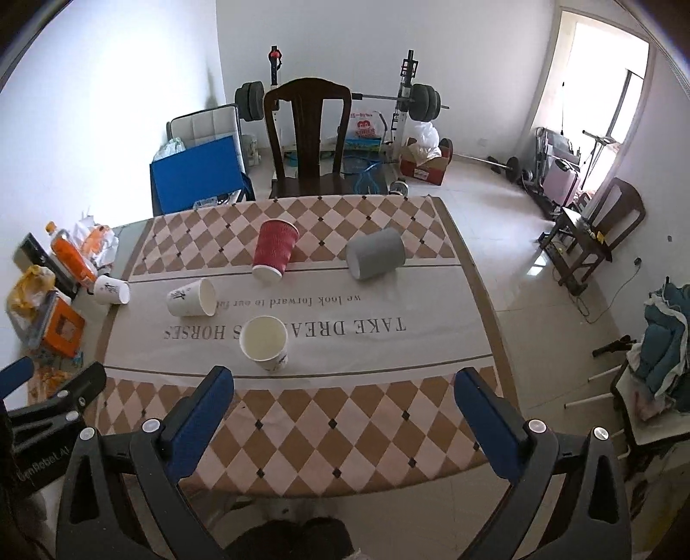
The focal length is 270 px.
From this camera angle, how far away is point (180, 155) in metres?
0.992

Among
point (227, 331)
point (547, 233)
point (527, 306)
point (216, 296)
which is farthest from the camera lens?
point (547, 233)

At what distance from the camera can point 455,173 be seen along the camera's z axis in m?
2.242

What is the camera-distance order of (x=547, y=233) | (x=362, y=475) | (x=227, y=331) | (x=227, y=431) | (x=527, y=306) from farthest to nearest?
(x=547, y=233) > (x=527, y=306) > (x=227, y=331) > (x=227, y=431) > (x=362, y=475)

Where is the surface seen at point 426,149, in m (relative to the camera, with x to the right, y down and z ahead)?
(0.675, -1.158, 1.846)

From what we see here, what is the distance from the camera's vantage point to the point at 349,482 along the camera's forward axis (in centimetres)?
34.2

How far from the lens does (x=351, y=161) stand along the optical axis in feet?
6.084

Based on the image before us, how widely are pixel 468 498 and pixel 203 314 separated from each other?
4.073 feet

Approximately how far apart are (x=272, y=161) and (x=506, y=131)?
2.475m

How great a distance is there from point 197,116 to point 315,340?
53.37 inches

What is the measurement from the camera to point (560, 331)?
131.1cm

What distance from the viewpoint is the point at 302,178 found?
1345mm

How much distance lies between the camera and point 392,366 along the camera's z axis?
458 mm

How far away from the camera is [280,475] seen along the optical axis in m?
0.342

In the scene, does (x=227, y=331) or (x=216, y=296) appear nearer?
(x=227, y=331)

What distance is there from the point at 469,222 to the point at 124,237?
2.074m

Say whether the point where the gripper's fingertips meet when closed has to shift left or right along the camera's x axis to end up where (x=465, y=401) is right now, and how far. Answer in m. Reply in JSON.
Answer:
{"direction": "right", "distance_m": 0.052}

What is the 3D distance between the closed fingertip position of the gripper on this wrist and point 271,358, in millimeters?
268

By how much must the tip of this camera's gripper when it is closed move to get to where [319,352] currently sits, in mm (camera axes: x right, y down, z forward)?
(-42, 69, 338)

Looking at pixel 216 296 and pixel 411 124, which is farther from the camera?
pixel 411 124

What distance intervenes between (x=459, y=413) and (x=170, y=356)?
556mm

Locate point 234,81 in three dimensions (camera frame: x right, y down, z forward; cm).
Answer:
(-93.1, -182.5, 160.6)

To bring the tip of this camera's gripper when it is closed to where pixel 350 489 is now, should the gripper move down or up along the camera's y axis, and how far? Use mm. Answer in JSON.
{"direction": "down", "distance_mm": 271}

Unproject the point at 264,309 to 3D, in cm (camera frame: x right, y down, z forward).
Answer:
(-15.3, 3.3, 51.0)

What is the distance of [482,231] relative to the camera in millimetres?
1766

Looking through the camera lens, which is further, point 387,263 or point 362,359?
point 387,263

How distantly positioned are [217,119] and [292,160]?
1106 millimetres
